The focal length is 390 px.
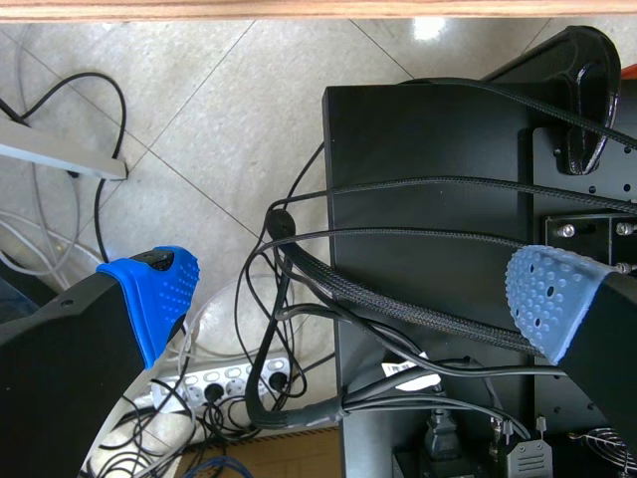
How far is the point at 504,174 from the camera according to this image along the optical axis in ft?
1.010

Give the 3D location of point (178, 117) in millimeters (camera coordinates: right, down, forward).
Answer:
(-275, -251, 751)

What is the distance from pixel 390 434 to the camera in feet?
1.053

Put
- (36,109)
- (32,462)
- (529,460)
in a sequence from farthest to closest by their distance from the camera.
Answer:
(36,109), (529,460), (32,462)

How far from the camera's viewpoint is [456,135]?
0.990ft

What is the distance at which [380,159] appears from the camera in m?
0.298

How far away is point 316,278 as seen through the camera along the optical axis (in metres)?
0.303

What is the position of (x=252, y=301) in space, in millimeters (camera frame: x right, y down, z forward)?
(-138, 109, 788)

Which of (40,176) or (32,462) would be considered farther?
(40,176)

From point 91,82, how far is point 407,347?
76.9 cm

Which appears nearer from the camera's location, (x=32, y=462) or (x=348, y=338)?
(x=32, y=462)

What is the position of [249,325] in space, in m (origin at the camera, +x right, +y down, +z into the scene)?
(-0.146, 0.158, 0.793)

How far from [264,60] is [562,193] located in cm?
69.6

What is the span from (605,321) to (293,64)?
30.94 inches

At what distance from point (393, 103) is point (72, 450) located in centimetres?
28.7

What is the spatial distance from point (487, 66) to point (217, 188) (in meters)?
0.603

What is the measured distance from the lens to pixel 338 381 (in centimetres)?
31.6

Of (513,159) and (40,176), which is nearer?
(513,159)

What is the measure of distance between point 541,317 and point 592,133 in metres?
0.256

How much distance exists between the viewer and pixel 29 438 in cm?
6.0

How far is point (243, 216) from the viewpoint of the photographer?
77.8 centimetres

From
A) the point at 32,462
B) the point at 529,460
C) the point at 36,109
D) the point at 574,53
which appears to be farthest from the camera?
the point at 36,109

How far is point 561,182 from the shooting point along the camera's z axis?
0.304m
